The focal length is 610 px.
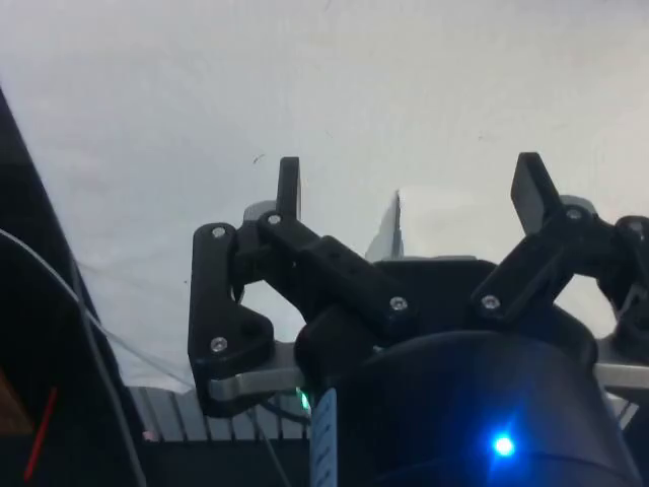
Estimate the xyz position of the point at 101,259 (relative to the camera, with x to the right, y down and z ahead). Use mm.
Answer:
(-273, 6, 753)

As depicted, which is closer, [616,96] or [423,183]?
[616,96]

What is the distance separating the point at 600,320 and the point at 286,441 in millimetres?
558

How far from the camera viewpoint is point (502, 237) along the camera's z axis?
0.722m

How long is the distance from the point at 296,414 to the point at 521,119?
0.623 metres

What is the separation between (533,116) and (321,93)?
207mm

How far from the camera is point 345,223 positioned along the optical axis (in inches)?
27.84

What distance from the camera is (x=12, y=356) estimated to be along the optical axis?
1.571 metres

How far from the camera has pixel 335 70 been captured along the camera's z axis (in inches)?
22.44

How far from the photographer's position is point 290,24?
0.539 m

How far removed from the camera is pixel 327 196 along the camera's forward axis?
0.677 metres

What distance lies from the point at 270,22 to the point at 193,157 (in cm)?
16.9

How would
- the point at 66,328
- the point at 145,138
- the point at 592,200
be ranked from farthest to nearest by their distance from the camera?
the point at 66,328, the point at 592,200, the point at 145,138

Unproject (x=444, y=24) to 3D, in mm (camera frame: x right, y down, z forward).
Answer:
(102, -199, 538)

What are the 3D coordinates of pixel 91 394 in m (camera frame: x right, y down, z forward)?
(-0.618, 0.368, 1.635)

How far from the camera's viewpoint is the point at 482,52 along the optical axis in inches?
21.87

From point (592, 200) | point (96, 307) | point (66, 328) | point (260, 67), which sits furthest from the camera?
point (66, 328)

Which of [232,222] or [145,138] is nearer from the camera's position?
[145,138]

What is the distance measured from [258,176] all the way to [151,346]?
14.62 inches

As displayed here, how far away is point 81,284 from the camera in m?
0.779

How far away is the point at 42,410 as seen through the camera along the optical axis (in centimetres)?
163.6

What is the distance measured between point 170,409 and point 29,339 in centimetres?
71.7

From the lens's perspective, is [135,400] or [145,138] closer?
[145,138]
